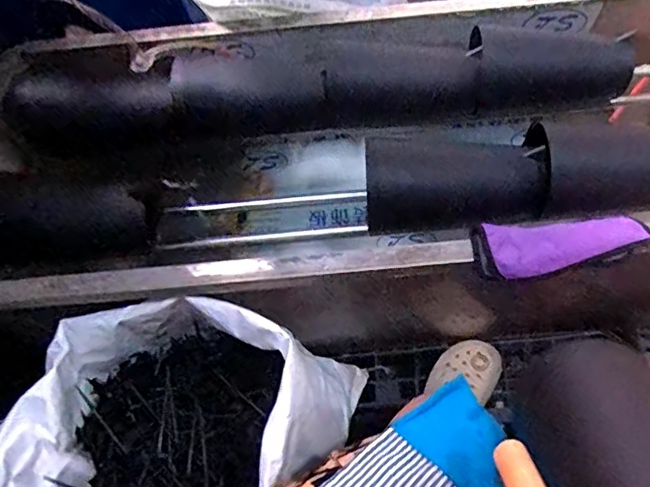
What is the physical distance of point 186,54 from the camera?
3.159 feet

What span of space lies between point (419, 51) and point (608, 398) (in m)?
0.678

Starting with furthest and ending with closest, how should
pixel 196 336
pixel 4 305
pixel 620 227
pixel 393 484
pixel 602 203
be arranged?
pixel 196 336 → pixel 4 305 → pixel 602 203 → pixel 620 227 → pixel 393 484

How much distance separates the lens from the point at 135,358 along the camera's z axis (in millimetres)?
854

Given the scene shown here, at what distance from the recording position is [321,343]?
0.961 meters

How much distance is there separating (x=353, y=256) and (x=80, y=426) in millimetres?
437

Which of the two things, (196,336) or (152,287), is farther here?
(196,336)

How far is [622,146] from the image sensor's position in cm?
67.3

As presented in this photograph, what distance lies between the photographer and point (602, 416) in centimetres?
41.6

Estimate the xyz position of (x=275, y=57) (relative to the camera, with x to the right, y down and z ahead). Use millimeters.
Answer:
(-82, -323, 962)

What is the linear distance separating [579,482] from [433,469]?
0.118 metres

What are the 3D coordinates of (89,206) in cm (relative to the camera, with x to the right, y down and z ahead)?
(-41.3, -6.8, 104.4)

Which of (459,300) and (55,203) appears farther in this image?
(55,203)

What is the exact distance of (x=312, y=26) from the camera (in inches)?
35.53

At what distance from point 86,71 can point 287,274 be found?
0.554m

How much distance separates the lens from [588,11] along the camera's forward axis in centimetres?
81.9

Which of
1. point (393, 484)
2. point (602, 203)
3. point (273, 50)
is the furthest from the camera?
point (273, 50)

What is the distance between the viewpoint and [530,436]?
447mm

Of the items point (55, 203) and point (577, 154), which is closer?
point (577, 154)

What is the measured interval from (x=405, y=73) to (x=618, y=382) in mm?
684

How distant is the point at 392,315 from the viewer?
3.081 ft

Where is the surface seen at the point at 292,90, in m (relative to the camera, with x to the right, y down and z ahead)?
(-0.055, -0.280, 1.008)

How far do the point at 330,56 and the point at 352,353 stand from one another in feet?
1.736
